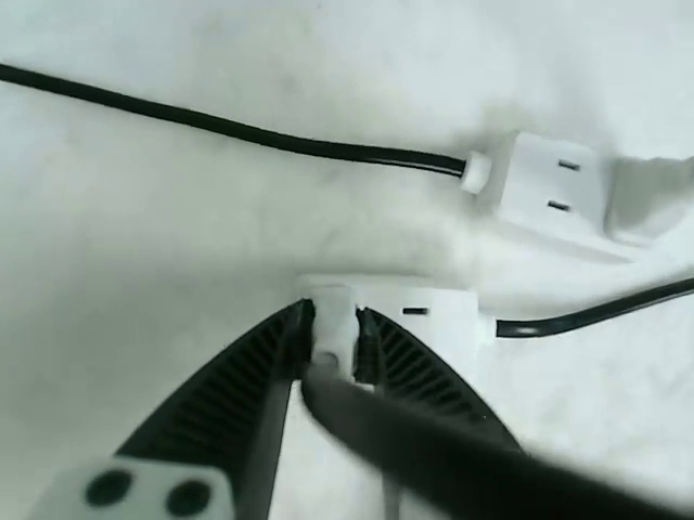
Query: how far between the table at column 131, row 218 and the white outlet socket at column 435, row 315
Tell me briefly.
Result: approx 87 mm
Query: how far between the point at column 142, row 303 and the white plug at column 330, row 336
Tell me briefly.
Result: approx 52 mm
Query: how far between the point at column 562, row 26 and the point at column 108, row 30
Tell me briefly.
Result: approx 129 mm
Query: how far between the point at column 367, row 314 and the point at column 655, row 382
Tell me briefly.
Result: approx 98 mm
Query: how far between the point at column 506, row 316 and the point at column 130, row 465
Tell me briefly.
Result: approx 109 mm
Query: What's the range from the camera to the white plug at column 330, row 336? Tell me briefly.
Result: 121 mm, roughly.
